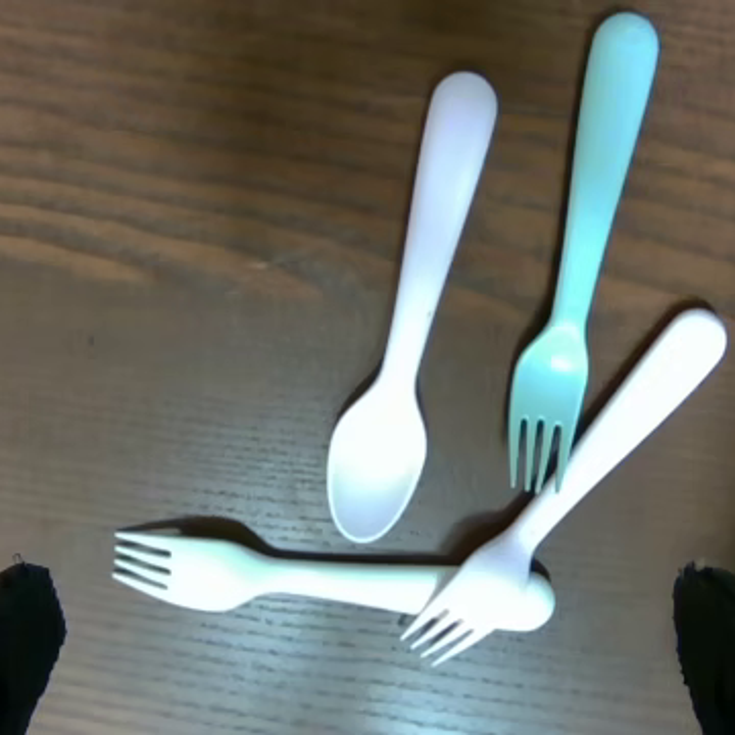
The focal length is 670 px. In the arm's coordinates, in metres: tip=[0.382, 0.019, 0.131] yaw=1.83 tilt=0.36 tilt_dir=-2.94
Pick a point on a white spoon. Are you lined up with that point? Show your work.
White spoon: pixel (380, 435)
Where the gripper would land: (348, 428)
Gap right in the picture ≈ 0.011 m
Gap up in the picture ≈ -0.002 m
Picture right, in the arm's axes = (cos(yaw), sin(yaw)) = (cos(1.83), sin(1.83)) = (-0.256, 0.967)
Picture up, in the arm's axes = (-sin(yaw), cos(yaw)) = (-0.967, -0.256)
Move = gap right × picture right + gap up × picture up = 0.011 × (-0.256, 0.967) + (-0.002) × (-0.967, -0.256) = (-0.001, 0.011) m
New position = tip + move = (0.382, 0.019) + (-0.001, 0.011) = (0.381, 0.030) m
Length of the move = √((-0.001)² + 0.011²) = 0.011 m
Lined up (within 0.02 m)? 0.011 < 0.02, so yes
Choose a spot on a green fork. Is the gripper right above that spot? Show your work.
Green fork: pixel (548, 386)
Where the gripper would land: (348, 428)
Gap right in the picture ≈ 0.068 m
Gap up in the picture ≈ 0.015 m
Picture right, in the arm's axes = (cos(yaw), sin(yaw)) = (cos(1.83), sin(1.83)) = (-0.256, 0.967)
Picture up, in the arm's axes = (-sin(yaw), cos(yaw)) = (-0.967, -0.256)
Move = gap right × picture right + gap up × picture up = 0.068 × (-0.256, 0.967) + 0.015 × (-0.967, -0.256) = (-0.032, 0.062) m
New position = tip + move = (0.382, 0.019) + (-0.032, 0.062) = (0.350, 0.081) m
Length of the move = √((-0.032)² + 0.062²) = 0.070 m
Lined up (within 0.02 m)? 0.070 ≥ 0.02, so no
